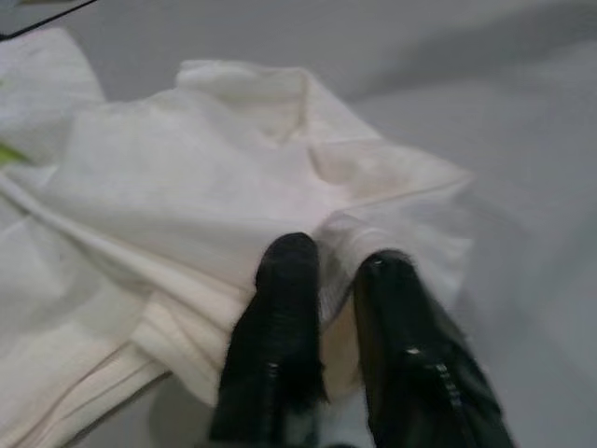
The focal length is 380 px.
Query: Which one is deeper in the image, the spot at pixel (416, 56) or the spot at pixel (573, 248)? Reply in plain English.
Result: The spot at pixel (416, 56).
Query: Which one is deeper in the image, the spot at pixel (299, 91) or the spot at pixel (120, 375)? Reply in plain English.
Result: The spot at pixel (299, 91).
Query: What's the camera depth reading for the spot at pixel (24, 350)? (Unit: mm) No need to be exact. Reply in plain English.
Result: Depth: 148 mm.
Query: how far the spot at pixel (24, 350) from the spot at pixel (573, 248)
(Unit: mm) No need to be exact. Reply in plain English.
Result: Somewhere around 226 mm.
